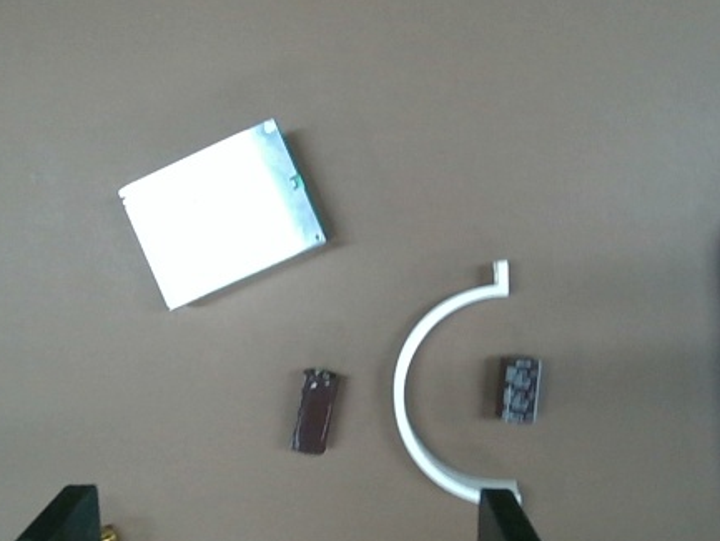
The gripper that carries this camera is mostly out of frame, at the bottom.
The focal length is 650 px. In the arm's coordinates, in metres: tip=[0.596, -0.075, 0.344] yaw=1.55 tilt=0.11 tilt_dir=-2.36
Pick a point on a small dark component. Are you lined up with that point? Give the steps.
Small dark component: pixel (321, 382)
Going straight down, the gripper lands at: (354, 353)
Error right in the picture ≈ -0.024 m
Error up in the picture ≈ -0.018 m
Picture right, in the arm's axes = (cos(yaw), sin(yaw)) = (cos(1.55), sin(1.55)) = (0.021, 1.000)
Picture up, in the arm's axes = (-sin(yaw), cos(yaw)) = (-1.000, 0.021)
Move = error right × picture right + error up × picture up = -0.024 × (0.021, 1.000) + (-0.018) × (-1.000, 0.021) = (0.017, -0.024) m
New position = tip + move = (0.596, -0.075) + (0.017, -0.024) = (0.613, -0.099) m
Distance to move = √(0.017² + (-0.024)²) = 0.029 m
Lined up (within 0.02 m)? 0.029 ≥ 0.02, so no
